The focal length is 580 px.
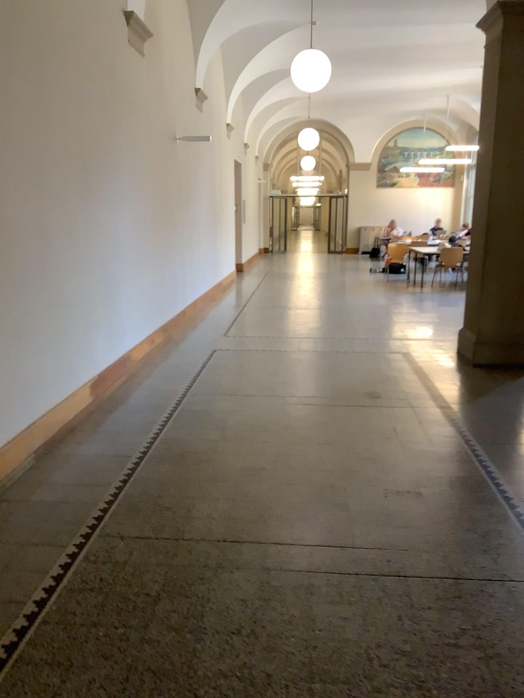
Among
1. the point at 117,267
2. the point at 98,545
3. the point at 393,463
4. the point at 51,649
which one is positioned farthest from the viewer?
the point at 117,267

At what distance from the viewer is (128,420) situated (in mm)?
4262

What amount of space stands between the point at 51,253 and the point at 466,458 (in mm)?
2956

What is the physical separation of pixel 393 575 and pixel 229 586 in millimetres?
687

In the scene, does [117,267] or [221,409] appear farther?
[117,267]

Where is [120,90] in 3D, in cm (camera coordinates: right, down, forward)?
(-120, -214, 495)

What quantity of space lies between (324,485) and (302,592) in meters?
0.96

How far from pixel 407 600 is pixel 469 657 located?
0.34 metres

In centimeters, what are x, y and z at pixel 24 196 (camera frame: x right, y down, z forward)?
(-140, -86, 344)

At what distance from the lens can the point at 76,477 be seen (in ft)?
10.9

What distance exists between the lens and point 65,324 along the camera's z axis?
160 inches

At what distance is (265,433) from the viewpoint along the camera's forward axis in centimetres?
401

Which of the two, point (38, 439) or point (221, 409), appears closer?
point (38, 439)

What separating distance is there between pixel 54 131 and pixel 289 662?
3405 millimetres

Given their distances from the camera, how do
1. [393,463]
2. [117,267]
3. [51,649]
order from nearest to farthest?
[51,649]
[393,463]
[117,267]

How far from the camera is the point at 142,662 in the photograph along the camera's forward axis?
192 centimetres

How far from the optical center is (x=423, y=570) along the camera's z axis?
97.5 inches

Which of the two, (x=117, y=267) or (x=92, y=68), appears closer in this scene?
(x=92, y=68)

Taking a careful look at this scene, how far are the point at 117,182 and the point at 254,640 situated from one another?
3888 millimetres

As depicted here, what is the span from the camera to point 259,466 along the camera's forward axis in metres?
3.50

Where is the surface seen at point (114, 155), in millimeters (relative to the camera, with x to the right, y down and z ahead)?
(-1212, -1542, 4820)

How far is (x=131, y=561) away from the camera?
2.51 m

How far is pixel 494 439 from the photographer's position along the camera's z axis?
3.88 meters
